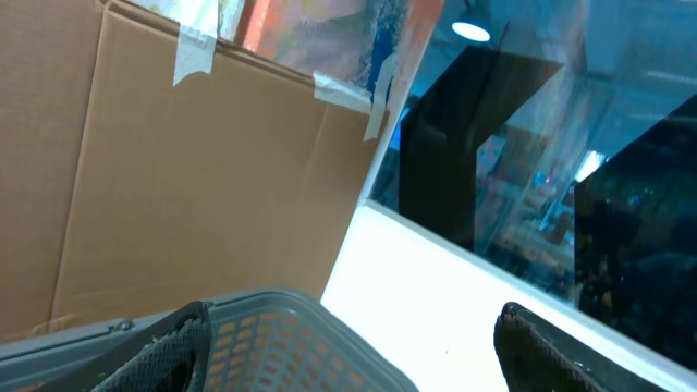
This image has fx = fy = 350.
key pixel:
Not in frame.
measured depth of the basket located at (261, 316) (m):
0.53
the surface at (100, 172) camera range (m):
0.42
